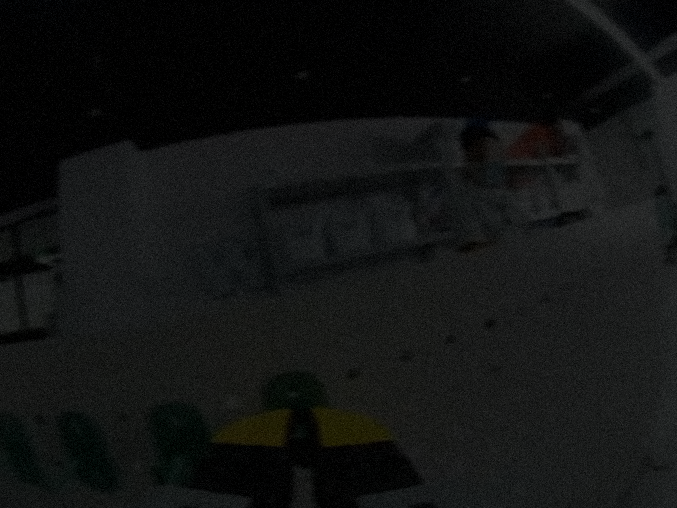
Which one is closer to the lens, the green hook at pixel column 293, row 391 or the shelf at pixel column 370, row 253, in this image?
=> green hook
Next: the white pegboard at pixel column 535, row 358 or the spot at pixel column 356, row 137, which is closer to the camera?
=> white pegboard at pixel column 535, row 358
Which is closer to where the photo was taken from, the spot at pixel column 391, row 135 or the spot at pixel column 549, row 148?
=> spot at pixel column 391, row 135
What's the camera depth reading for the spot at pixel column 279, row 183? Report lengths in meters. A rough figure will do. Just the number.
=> 2.1
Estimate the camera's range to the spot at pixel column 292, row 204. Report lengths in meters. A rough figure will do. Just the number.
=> 2.6
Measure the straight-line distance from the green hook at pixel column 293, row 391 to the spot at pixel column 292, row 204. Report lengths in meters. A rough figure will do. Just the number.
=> 2.6
